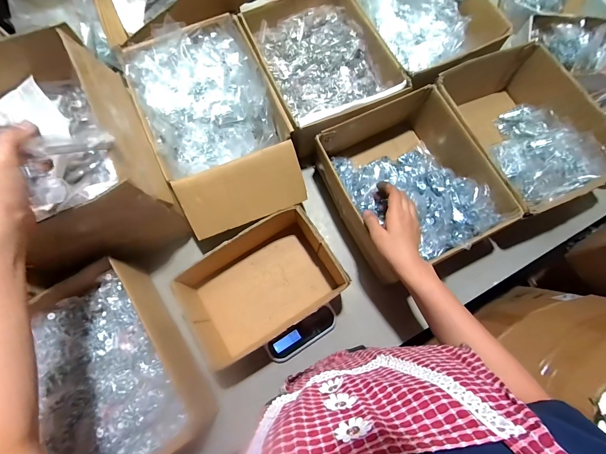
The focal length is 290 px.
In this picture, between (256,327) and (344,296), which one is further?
(344,296)

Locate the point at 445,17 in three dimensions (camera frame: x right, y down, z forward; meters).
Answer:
(0.331, -0.488, 0.679)

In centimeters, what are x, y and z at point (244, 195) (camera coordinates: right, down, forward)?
(-11.2, -6.0, 55.5)

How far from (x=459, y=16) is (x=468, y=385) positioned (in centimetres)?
79.3

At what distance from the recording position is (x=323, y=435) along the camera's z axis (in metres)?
0.235

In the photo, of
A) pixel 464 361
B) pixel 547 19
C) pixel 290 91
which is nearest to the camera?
pixel 464 361

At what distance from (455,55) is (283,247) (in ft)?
1.873

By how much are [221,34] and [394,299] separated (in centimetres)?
65.4

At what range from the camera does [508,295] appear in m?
0.819

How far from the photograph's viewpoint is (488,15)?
2.104 ft

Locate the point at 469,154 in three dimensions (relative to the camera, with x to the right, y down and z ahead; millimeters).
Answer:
(319, -139, 560)

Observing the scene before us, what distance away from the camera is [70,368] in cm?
47.4

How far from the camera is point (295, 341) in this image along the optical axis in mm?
554

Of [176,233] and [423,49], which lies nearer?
[176,233]

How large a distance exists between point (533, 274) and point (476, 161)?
510mm

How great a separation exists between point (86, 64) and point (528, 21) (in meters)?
0.952

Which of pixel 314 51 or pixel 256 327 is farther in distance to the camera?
pixel 314 51

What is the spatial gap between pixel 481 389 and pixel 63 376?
586 mm

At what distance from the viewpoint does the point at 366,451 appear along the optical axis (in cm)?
20.8

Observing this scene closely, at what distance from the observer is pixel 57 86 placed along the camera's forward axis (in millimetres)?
538

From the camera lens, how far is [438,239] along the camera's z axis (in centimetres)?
50.5

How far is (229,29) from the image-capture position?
2.018 ft

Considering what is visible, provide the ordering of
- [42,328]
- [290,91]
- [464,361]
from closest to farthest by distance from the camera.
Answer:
[464,361] < [42,328] < [290,91]
